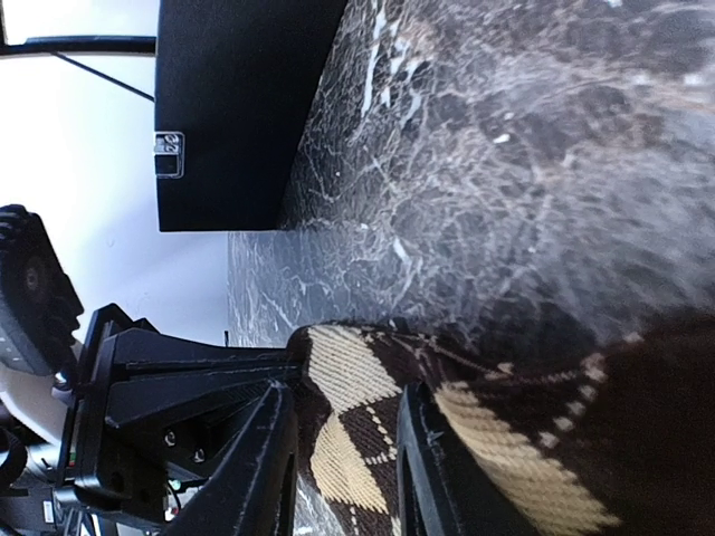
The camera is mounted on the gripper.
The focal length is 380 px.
The z-distance from the camera to the point at (96, 453) is 4.1 inches.
In this image, the depth of the point at (232, 396) is roughly 5.3 inches.
From where the picture was taken, the point at (397, 185) is about 4.2 inches away.
